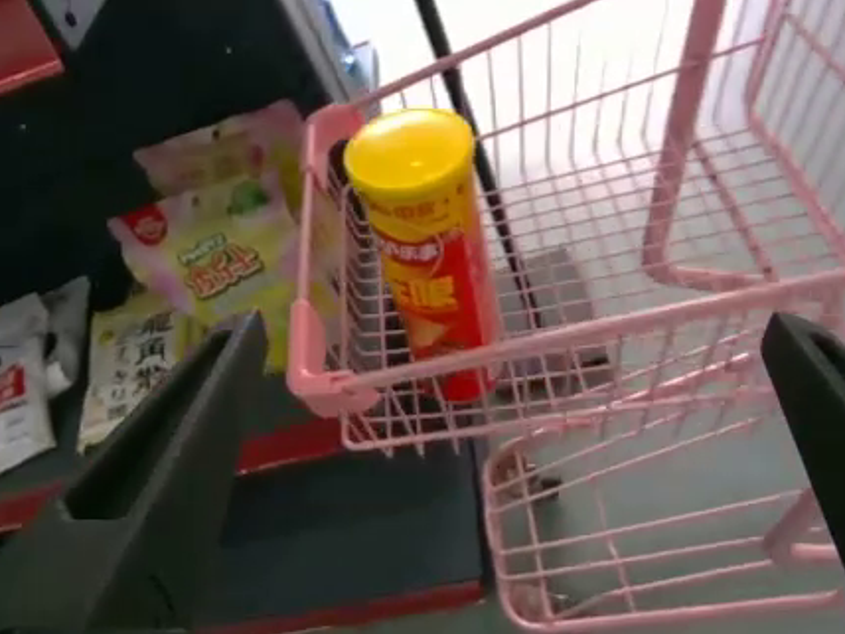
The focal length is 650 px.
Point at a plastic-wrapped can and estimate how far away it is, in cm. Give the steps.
Location: (409, 153)
Opposite edges: (376, 243), (478, 220)
Size in pixels = √((478 - 376)² + (243 - 220)²) = 105 px
Actual size ≈ 5.9 cm
Distance = focal length × actual size / size in pixels = 650 × 5.9 / 105 = 36.5 cm
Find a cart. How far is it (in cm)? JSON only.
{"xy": [676, 133], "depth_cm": 64.9}
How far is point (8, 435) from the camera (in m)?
0.723
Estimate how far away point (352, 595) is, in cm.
94.7
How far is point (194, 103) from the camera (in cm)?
68.0
